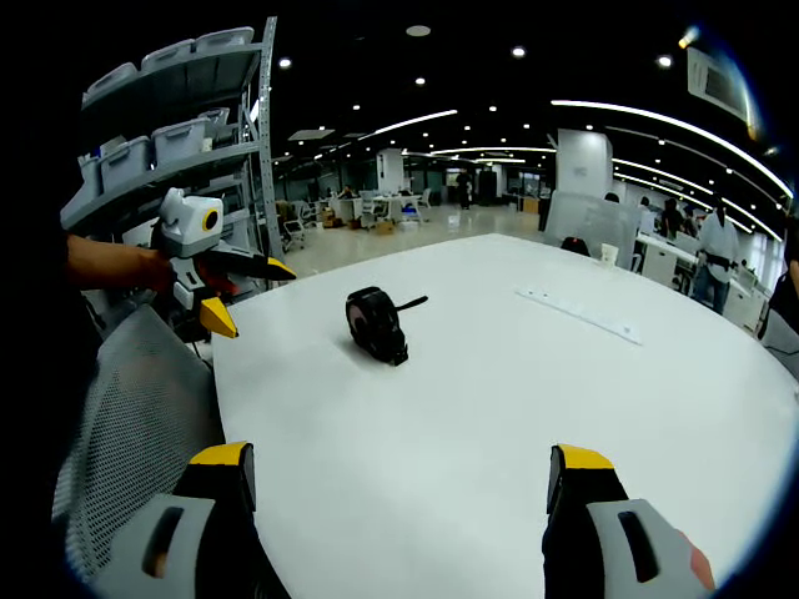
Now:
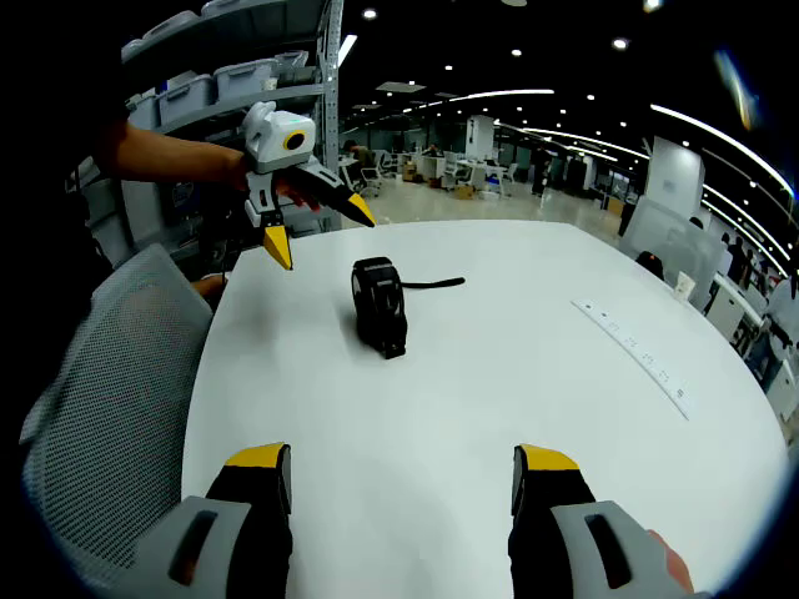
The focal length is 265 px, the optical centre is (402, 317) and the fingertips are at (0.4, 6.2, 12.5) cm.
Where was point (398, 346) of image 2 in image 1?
[401, 353]
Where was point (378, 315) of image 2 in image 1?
[382, 330]
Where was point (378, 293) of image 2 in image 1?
[380, 313]
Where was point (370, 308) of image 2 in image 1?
[373, 328]
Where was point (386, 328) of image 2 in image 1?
[389, 341]
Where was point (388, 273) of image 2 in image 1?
[383, 296]
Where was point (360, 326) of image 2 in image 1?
[364, 345]
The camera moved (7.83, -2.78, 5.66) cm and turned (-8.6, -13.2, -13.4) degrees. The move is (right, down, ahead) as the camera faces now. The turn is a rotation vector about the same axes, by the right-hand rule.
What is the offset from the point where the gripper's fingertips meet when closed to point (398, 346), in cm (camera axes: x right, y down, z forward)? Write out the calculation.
Match in image 1: (401, 353)
Lens distortion: small
Corrected for the turn = (401, 353) rotated by (8.6, 13.2, 13.4) degrees = (459, 320)
Disparity in x = 459 - 398 = 61 px
Pixels from centre = 459 - 402 = 57 px
Depth = (focal length · move right - pixels from centre · move ahead) / disparity = (265 · 7.83 - 57 · 5.66) / 61 = (2074.95 - 322.62) / 61 = 1752.33 / 61 = 28.7 cm
Right of the camera = (x - centre x) · depth / focal length = (398 - 402) · 28.7 / 265 = -0.4 cm
Down from the camera = (y - centre y) · depth / focal length = (346 - 317) · 28.7 / 265 = 3.1 cm
From the fingertips = (right, down, depth) - fingertips = (-0.4, 3.1, 28.7) - (0.4, 6.2, 12.5) = (-0.8, -3.1, 16.2) cm
Between the fingers? no
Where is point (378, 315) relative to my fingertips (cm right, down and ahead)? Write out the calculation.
Match in image 1: (382, 330)
Lens distortion: small
Corrected for the turn = (382, 330) rotated by (8.6, 13.2, 13.4) degrees = (445, 292)
Disparity in x = 445 - 378 = 67 px
Pixels from centre = 445 - 402 = 43 px
Depth = (focal length · move right - pixels from centre · move ahead) / disparity = (265 · 7.83 - 43 · 5.66) / 67 = (2074.95 - 243.38) / 67 = 1831.57 / 67 = 27.3 cm
Right of the camera = (x - centre x) · depth / focal length = (378 - 402) · 27.3 / 265 = -2.5 cm
Down from the camera = (y - centre y) · depth / focal length = (315 - 317) · 27.3 / 265 = -0.2 cm
From the fingertips = (right, down, depth) - fingertips = (-2.5, -0.2, 27.3) - (0.4, 6.2, 12.5) = (-2.9, -6.4, 14.8) cm
Between the fingers? no
